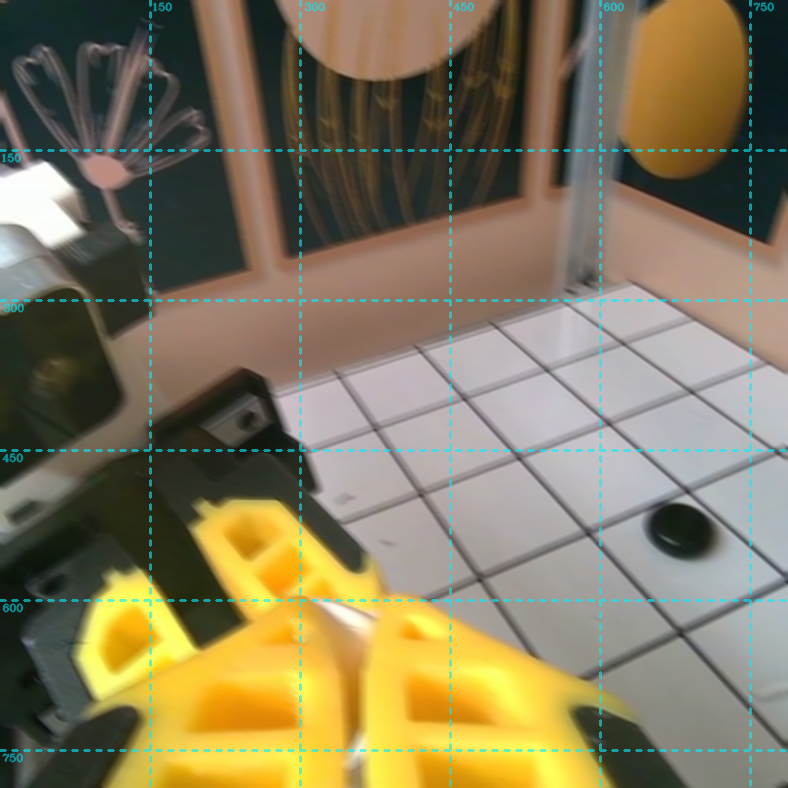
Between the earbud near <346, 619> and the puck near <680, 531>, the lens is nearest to the earbud.
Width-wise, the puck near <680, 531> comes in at 0.050 m.
